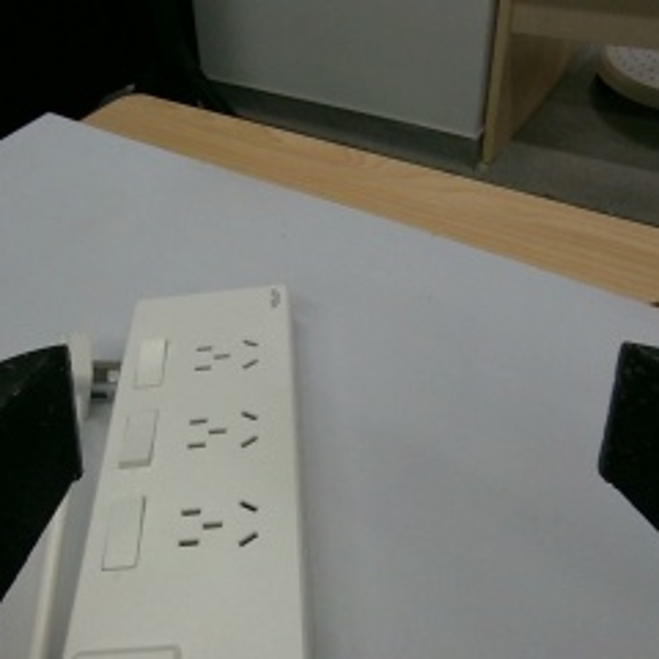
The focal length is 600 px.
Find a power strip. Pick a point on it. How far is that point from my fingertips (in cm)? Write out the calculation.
Where the fingertips would meet: pixel (334, 363), depth ≈ 11.2 cm
Power strip: pixel (193, 564), depth ≈ 22.3 cm
Ahead = object depth - fingertip depth = 22.3 - 11.2 = 11.1 cm
Right of the fingertips ≈ -4.4 cm
Down from the fingertips ≈ 8.2 cm
Total distance = √(ahead² + right² + down²) = √(11.1² + (-4.4)² + 8.2²) = 14.5 cm
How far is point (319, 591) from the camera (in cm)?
23.5
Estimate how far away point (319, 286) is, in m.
0.359
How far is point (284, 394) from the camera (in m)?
0.274
